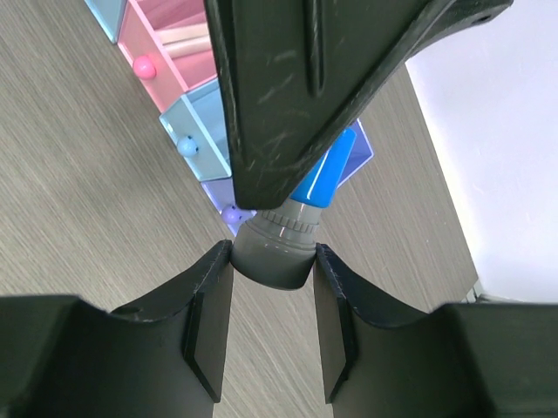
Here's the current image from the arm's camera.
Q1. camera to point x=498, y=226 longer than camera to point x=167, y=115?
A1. yes

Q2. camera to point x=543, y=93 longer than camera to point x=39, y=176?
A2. yes

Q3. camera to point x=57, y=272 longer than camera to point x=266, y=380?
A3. no

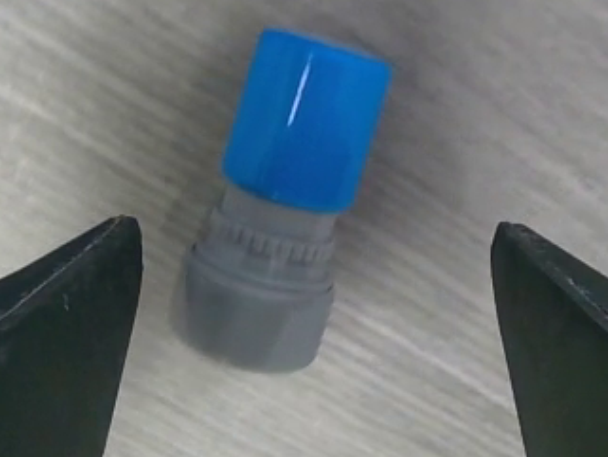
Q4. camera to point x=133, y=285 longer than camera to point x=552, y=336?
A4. yes

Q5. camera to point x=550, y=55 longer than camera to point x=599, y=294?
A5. yes

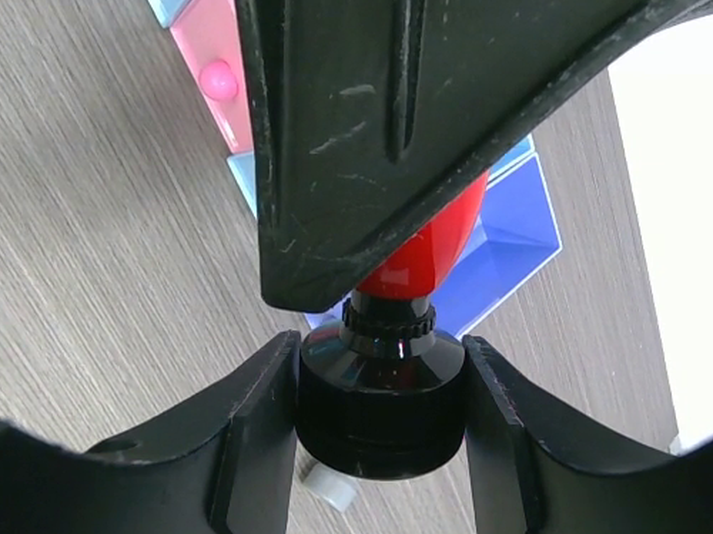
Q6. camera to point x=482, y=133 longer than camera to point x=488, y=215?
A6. no

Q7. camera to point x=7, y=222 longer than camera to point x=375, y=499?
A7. no

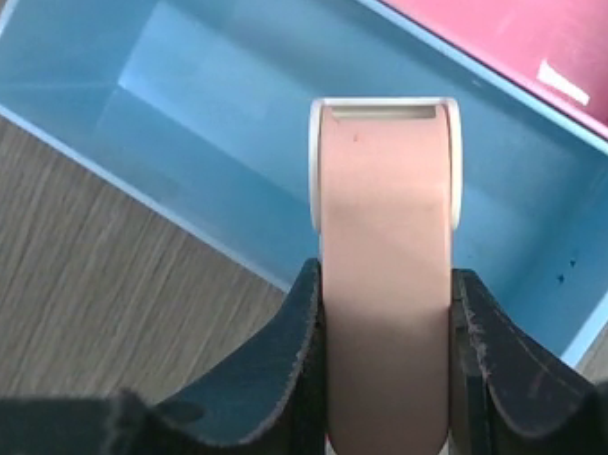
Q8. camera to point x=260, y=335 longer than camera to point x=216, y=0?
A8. no

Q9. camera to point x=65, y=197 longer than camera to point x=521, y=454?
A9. yes

